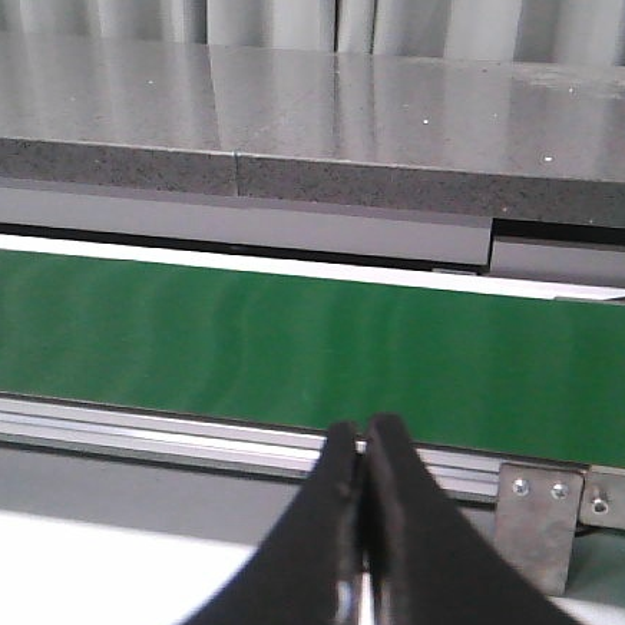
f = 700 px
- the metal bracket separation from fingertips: 0.207m.
